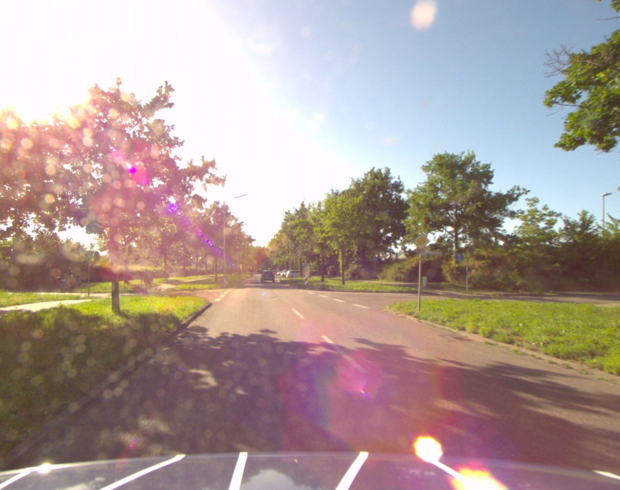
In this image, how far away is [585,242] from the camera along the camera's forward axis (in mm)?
31143

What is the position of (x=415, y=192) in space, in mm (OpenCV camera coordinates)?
(8630, -4411, 33766)

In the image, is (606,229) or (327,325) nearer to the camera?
(327,325)

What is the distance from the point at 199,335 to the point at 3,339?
4458mm

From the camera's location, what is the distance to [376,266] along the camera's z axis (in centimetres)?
4933

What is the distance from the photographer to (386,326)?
430 inches

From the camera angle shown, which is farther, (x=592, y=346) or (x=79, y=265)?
(x=79, y=265)

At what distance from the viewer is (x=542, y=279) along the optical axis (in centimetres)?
3164

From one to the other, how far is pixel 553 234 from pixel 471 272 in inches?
276

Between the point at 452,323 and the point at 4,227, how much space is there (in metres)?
13.0

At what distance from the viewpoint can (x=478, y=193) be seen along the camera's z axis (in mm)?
28875

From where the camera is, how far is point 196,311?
12.5m

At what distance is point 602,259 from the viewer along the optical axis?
102 feet

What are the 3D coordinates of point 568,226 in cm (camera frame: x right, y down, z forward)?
(1959, -121, 3252)

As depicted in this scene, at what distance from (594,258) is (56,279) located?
1885 inches

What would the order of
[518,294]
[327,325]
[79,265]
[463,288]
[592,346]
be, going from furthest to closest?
1. [79,265]
2. [463,288]
3. [518,294]
4. [327,325]
5. [592,346]

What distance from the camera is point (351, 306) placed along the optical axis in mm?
16827

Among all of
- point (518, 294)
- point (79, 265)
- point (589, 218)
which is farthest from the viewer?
point (79, 265)

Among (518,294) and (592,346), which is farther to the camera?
(518,294)

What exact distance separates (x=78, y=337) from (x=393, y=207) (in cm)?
4323

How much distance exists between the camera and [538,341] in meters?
8.42

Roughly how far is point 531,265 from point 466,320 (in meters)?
23.6

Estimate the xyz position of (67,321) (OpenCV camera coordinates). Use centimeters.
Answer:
(-703, 218, 905)
